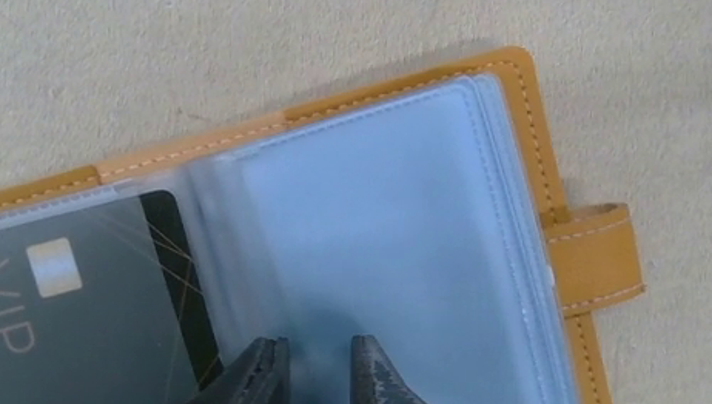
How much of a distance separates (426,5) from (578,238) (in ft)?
0.21

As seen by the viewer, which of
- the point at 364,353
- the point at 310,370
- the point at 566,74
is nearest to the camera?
the point at 364,353

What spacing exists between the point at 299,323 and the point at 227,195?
32mm

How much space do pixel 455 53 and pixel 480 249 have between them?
4.9 cm

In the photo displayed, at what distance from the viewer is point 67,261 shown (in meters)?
0.14

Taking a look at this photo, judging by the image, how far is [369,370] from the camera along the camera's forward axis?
114 millimetres

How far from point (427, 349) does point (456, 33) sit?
7.5cm

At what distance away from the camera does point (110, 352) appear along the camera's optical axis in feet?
0.46

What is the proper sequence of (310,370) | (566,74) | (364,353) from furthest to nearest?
1. (566,74)
2. (310,370)
3. (364,353)

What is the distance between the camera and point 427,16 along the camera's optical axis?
159 mm

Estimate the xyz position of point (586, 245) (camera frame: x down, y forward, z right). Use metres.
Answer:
(0.010, 0.150, 0.052)

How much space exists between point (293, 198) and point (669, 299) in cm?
10.7

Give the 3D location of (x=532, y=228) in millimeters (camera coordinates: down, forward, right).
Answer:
(6, 146, 39)

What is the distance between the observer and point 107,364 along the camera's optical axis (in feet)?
0.46

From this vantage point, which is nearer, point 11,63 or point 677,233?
point 11,63

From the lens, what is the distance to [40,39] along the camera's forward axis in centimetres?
14.2

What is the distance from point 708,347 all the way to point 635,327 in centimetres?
2.4

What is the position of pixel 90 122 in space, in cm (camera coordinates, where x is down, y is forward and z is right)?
(-1.7, 14.4, -5.8)

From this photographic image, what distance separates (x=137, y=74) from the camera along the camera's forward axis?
0.15 meters

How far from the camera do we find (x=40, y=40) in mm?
142

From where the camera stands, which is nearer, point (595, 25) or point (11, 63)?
point (11, 63)

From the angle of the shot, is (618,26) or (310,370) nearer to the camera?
(310,370)

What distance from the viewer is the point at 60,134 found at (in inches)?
5.64
